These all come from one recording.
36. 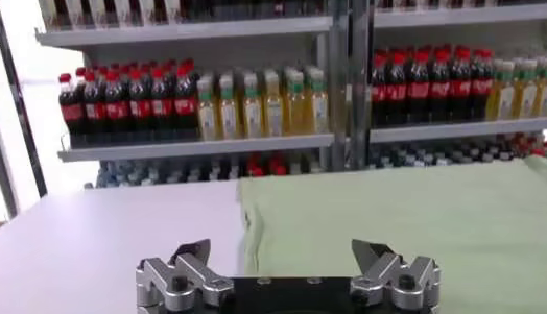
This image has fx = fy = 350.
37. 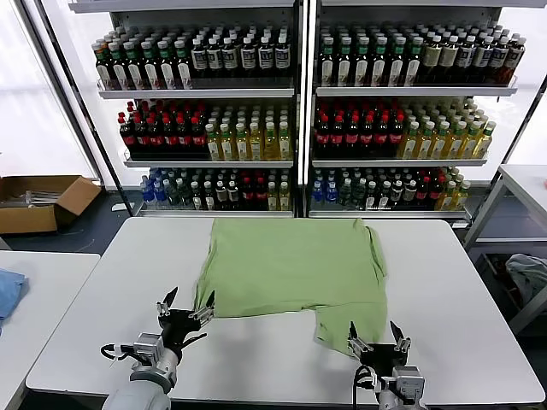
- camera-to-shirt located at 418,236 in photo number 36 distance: 42 centimeters.
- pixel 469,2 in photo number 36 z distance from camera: 110 centimeters.
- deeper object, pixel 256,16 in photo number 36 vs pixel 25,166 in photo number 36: Pixel 25,166 in photo number 36.
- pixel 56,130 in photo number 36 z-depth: 166 centimeters.
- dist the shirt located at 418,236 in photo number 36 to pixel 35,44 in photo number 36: 180 centimeters.
